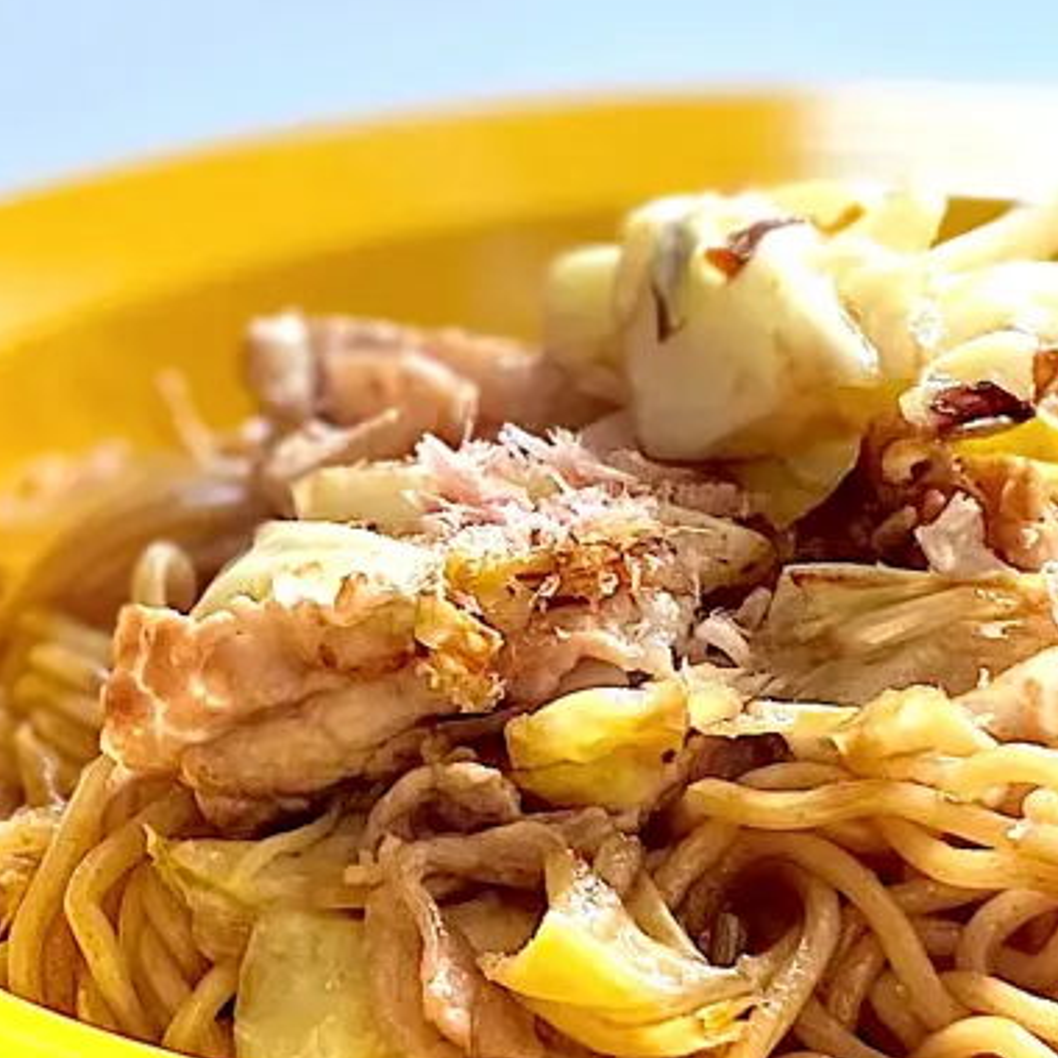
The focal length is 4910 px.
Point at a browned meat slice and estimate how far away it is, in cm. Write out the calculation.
Position in the image: (424, 616)
Opposite edges: (107, 728), (730, 505)
Apparent span = √((730 - 107)² + (728 - 505)²) = 662 px
Actual span ≈ 5.9 cm
Distance = focal length × actual span / apparent span = 4910 × 5.9 / 662 = 43.8 cm
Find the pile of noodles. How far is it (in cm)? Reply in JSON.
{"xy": [895, 831], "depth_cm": 44.8}
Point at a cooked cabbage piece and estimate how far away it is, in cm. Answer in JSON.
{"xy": [819, 318], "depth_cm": 45.8}
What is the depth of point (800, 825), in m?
0.45
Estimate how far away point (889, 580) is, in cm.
45.6
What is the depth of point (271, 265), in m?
0.56
